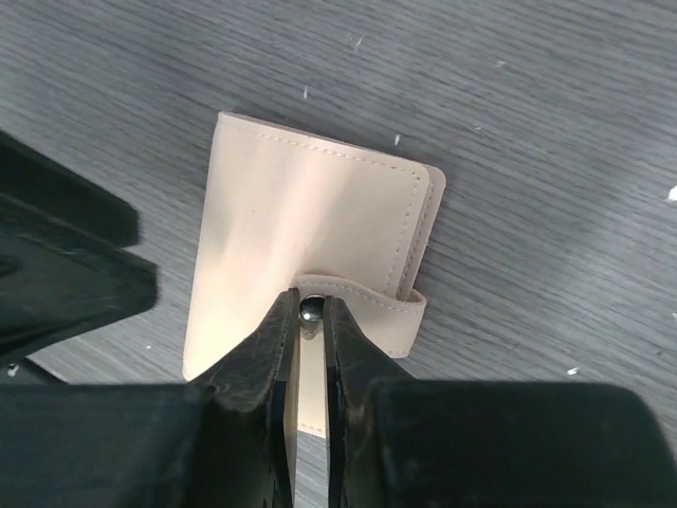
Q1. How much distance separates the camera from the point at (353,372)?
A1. Close to 8.5cm.

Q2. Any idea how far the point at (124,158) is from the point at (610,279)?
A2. 17.9cm or so.

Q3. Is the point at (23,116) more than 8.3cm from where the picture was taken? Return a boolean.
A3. true

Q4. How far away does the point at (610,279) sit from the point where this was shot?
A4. Looks like 14.2cm.

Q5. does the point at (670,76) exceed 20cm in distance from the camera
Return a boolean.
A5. false

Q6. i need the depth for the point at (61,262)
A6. It's roughly 10.5cm from the lens.

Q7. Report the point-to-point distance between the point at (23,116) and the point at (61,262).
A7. 12.5cm or so.

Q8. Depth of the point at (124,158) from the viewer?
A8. I'd say 18.0cm.

